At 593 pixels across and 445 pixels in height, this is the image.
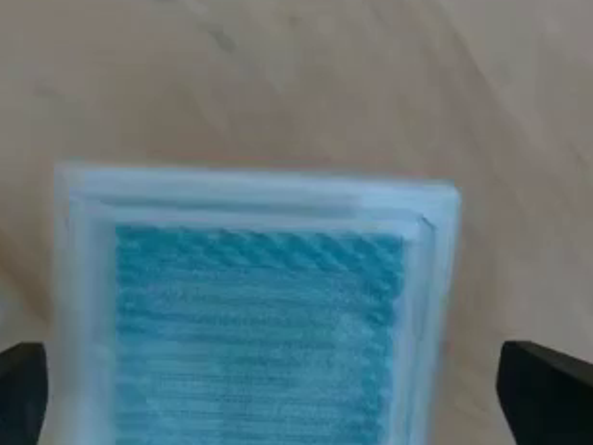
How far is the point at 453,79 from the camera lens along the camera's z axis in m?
0.13

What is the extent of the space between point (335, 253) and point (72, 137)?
55 mm

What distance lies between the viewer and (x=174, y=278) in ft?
0.35

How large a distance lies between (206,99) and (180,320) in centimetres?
4.3

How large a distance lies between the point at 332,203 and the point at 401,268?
0.02 m

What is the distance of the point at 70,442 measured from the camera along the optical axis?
0.422 feet

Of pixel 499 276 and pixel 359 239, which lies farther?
pixel 499 276

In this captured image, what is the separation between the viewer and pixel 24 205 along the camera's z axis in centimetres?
11.9

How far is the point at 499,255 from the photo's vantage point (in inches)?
5.24

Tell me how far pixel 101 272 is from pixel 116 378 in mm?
20

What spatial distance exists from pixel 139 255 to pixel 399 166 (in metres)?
0.05

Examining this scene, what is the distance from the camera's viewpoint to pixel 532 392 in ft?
0.33

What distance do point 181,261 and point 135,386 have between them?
2.6 centimetres

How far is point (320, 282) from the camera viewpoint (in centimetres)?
11.2

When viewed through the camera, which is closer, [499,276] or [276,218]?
[276,218]

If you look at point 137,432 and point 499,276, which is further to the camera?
point 499,276

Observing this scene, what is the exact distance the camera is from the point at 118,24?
0.12 m

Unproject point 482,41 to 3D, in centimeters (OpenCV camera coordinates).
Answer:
(3.4, -3.4, 12.5)

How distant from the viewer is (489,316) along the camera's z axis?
0.14 meters

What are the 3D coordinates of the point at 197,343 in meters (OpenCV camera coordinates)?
(-0.018, 0.022, 0.111)

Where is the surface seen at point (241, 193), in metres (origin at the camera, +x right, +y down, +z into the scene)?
(-0.010, -0.005, 0.107)
